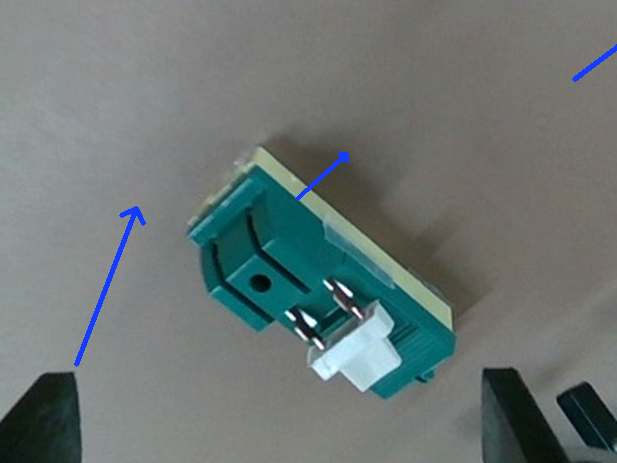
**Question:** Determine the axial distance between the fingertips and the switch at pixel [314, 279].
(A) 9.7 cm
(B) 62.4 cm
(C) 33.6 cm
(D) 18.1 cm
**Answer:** A

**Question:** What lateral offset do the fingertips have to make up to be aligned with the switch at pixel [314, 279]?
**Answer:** right: 0.7 cm

